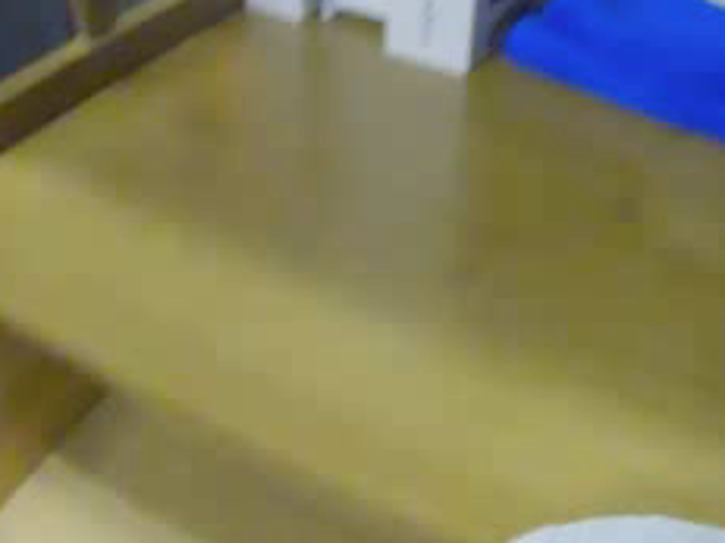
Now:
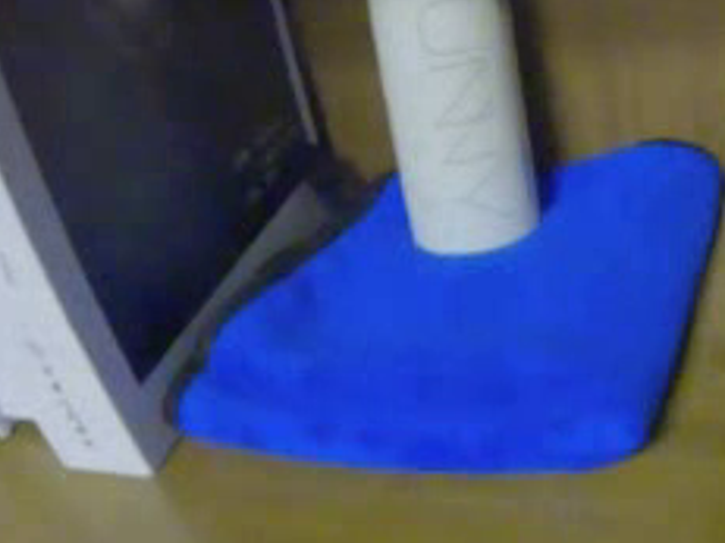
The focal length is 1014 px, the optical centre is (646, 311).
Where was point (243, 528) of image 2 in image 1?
[532, 130]
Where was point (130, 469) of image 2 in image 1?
[448, 66]
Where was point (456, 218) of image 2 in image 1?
out of view
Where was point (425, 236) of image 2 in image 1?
out of view
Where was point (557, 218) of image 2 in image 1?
out of view
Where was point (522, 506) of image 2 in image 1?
out of view
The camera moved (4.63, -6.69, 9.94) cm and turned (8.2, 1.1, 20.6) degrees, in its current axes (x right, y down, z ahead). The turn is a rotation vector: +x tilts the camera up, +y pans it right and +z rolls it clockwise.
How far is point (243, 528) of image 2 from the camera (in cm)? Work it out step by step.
Same point in image 1: (532, 130)
Lens distortion: too large to triangulate
Estimated depth: about 23.8 cm
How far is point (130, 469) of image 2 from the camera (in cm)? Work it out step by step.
Same point in image 1: (448, 66)
Lens distortion: too large to triangulate
Estimated depth: about 25.8 cm
